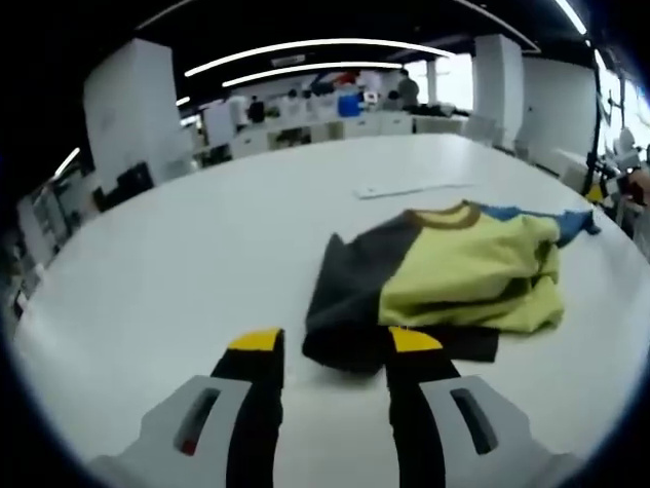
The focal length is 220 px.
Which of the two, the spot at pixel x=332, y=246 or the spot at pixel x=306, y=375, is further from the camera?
The more distant is the spot at pixel x=332, y=246.
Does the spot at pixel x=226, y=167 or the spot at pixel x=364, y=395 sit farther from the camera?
The spot at pixel x=226, y=167 is the farther one.
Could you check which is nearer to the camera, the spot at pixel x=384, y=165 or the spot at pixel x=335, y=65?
The spot at pixel x=384, y=165 sits closer.
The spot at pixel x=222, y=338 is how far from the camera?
Somewhere near 0.181 m.
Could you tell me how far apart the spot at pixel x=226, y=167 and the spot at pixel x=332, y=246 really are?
Looks like 0.728 m.
